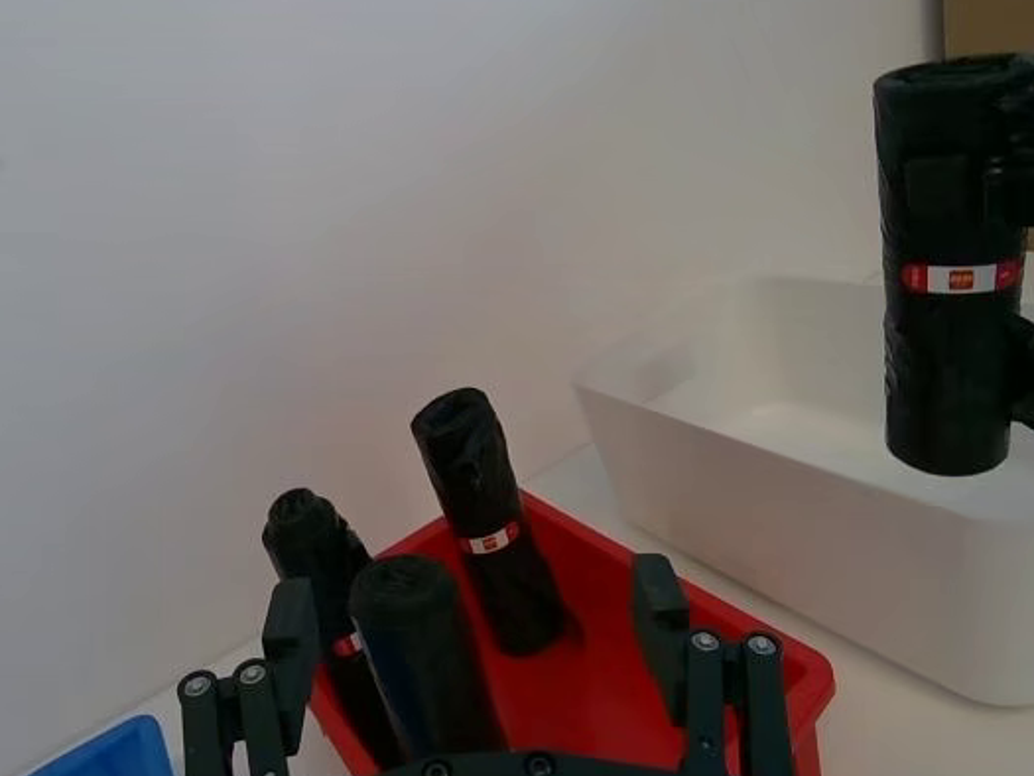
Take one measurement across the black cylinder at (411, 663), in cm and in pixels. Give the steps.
Real size ≈ 3.7 cm
Opposite edges: (377, 674), (473, 644)
Size in pixels = √((473 − 377)² + (674 − 644)²) = 101 px
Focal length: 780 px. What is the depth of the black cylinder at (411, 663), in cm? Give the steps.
Distance from the camera = focal length × real size / size in pixels = 780 × 3.7 / 101 = 28.6 cm
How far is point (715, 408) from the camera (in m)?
0.602
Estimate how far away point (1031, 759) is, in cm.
32.6
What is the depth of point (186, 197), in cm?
47.4
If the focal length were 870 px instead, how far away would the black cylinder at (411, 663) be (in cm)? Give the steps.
Distance from the camera = focal length × real size / size in pixels = 870 × 3.7 / 101 = 31.9 cm
